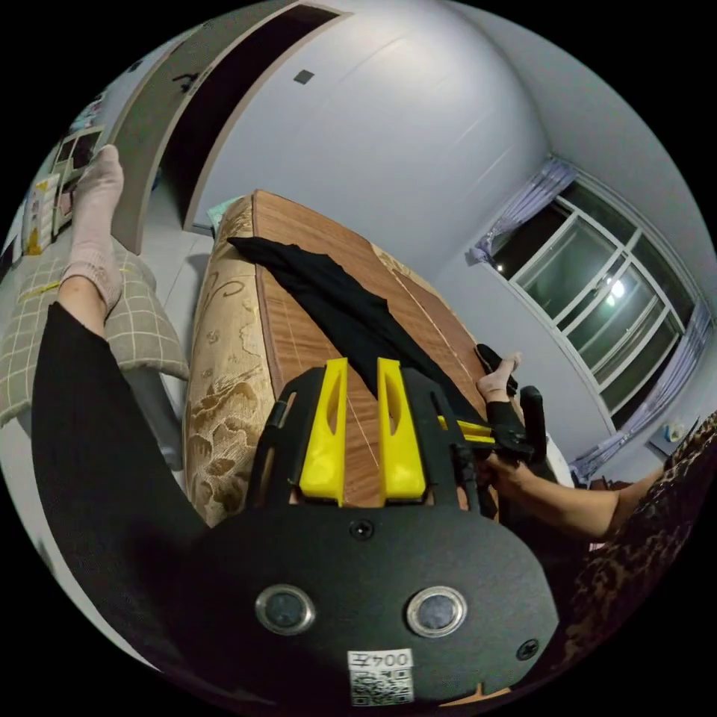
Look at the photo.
**Tell me if the bamboo-mat bed at <299, 351> is nearer to the camera than 280 millimetres.**
no

**Tell me if the surface at <426, 296> is nearer to the camera than 630 millimetres.**
no

**Tell me if the black pants at <328, 299> is nearer to the camera than 300 millimetres.**
no

**Tell me if the surface at <352, 272> is nearer to the camera than 500 millimetres.**
no

